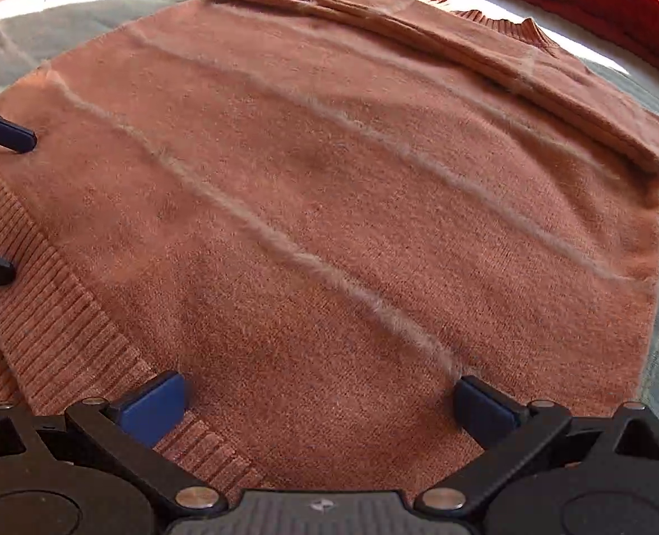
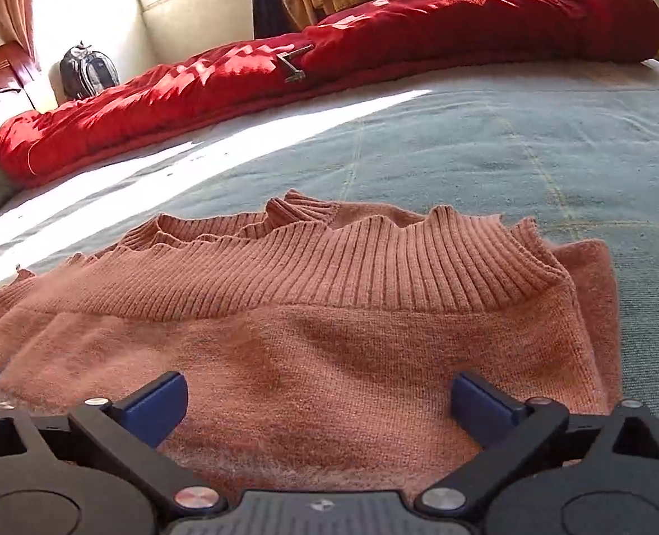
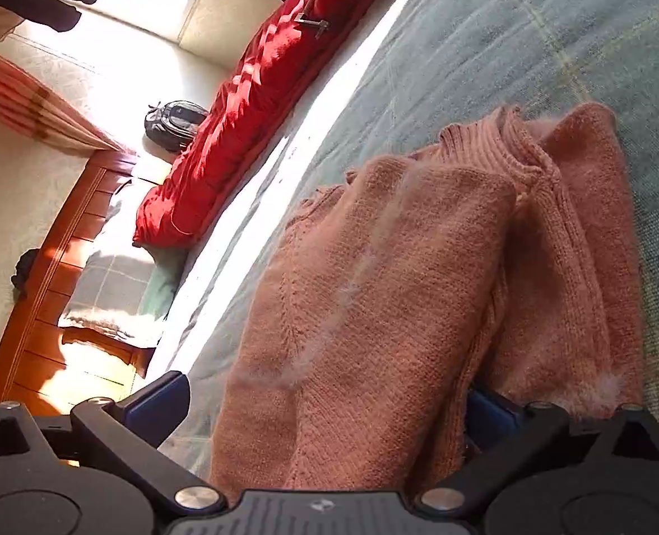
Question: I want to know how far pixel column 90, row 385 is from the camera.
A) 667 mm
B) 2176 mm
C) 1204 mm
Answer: C) 1204 mm

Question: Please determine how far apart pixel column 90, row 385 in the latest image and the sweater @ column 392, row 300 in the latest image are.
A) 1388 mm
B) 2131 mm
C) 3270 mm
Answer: A) 1388 mm

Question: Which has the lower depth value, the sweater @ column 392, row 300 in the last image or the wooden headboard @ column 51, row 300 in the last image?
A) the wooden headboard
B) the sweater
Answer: B) the sweater

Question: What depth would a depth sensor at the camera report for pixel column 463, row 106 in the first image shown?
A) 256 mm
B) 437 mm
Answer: A) 256 mm

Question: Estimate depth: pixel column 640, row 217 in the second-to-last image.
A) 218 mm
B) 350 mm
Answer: A) 218 mm

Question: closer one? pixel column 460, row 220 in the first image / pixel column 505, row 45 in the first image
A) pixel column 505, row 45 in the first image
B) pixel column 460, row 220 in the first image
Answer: B) pixel column 460, row 220 in the first image

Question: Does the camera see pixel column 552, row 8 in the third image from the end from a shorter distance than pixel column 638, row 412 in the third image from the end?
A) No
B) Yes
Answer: A) No

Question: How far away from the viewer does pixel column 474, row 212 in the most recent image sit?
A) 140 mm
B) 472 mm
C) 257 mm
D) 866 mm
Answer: A) 140 mm

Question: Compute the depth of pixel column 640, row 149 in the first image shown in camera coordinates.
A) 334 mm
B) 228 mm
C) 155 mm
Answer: B) 228 mm

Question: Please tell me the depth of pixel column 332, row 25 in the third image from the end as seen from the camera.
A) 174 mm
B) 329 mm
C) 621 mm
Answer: B) 329 mm

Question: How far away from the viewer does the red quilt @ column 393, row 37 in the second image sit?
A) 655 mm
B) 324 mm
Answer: A) 655 mm

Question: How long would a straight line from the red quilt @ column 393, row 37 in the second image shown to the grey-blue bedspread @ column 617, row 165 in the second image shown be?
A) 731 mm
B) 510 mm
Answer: B) 510 mm

